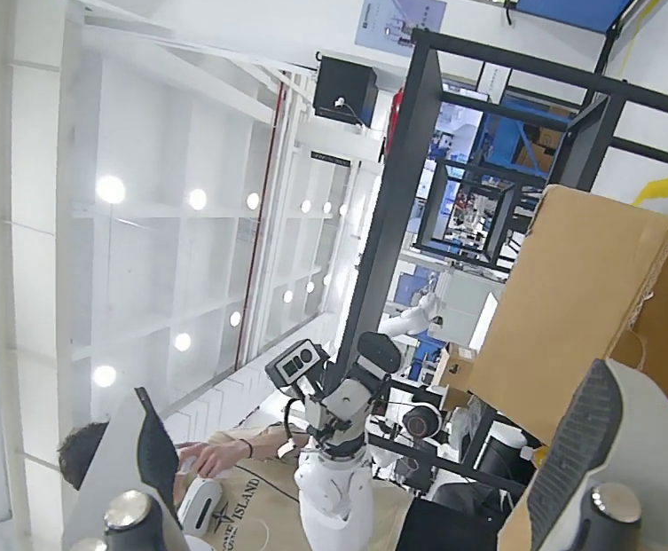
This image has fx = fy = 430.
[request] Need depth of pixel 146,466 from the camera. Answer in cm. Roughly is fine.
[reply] 9 cm
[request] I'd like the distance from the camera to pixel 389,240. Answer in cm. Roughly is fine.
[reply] 97 cm
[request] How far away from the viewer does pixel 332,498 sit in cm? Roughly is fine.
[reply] 55 cm
